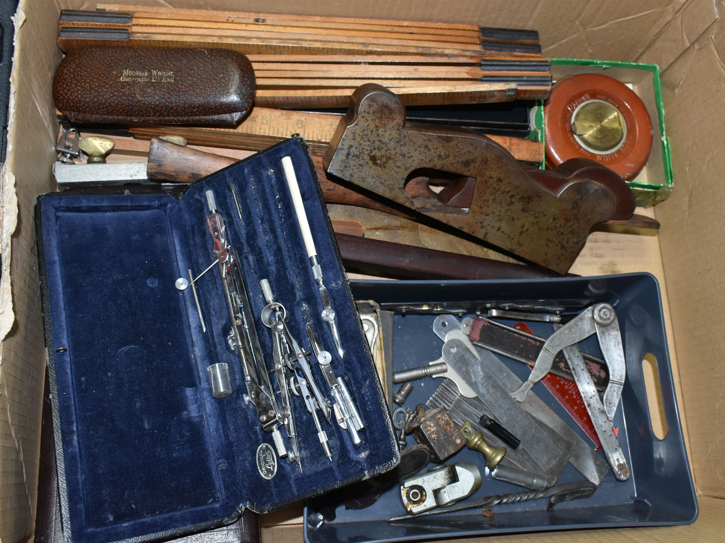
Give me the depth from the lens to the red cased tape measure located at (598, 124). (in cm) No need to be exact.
Looking through the camera, the red cased tape measure located at (598, 124) is about 51 centimetres away.
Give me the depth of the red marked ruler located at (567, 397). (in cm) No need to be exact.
Looking through the camera, the red marked ruler located at (567, 397) is about 48 centimetres away.
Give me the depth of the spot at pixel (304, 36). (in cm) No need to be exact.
Looking through the camera, the spot at pixel (304, 36) is about 47 centimetres away.
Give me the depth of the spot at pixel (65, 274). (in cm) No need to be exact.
Looking through the camera, the spot at pixel (65, 274) is about 39 centimetres away.
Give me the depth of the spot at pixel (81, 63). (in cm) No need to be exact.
Looking through the camera, the spot at pixel (81, 63) is about 43 centimetres away.
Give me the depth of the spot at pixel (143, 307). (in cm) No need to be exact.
Looking through the camera, the spot at pixel (143, 307) is about 40 centimetres away.
